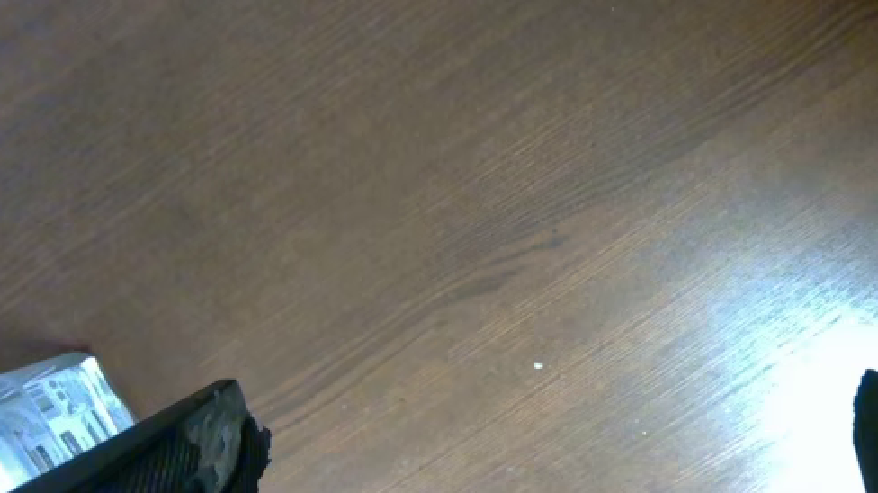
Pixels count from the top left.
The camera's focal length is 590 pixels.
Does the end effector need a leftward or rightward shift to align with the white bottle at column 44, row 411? Left.
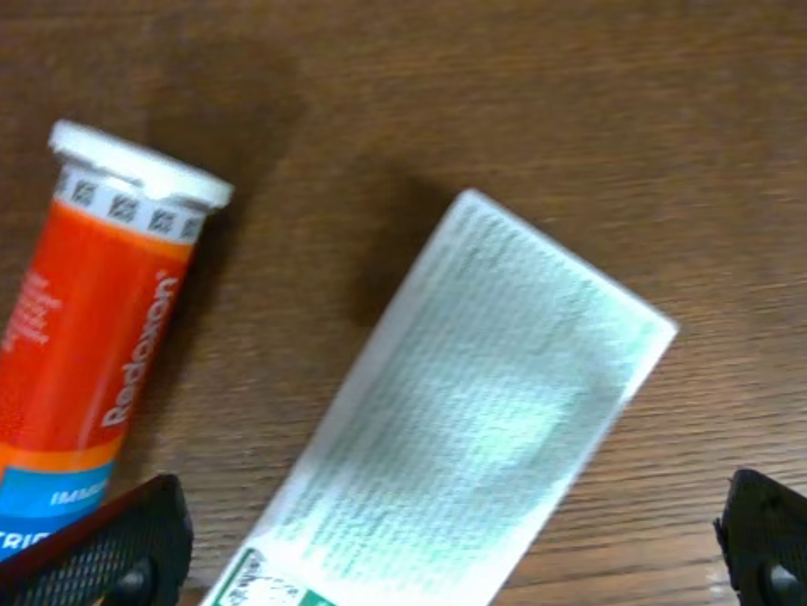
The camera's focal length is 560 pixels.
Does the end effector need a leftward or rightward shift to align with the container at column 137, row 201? Left.
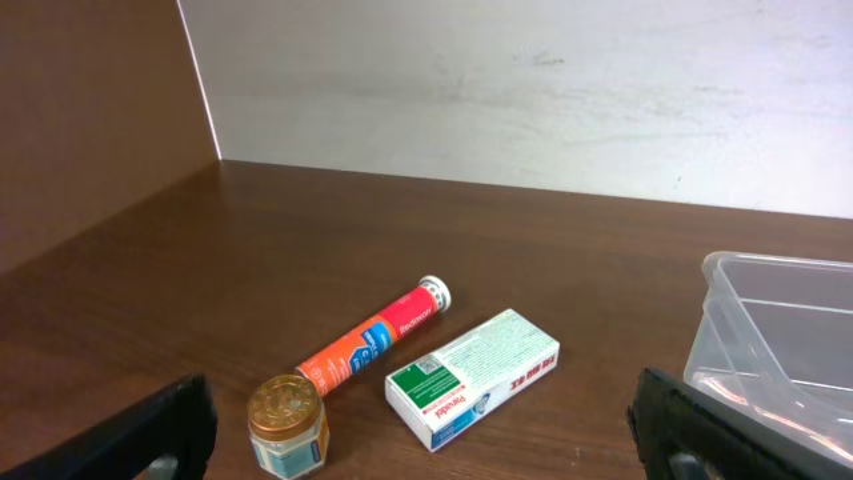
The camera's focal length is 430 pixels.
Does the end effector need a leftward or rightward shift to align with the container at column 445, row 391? Right.
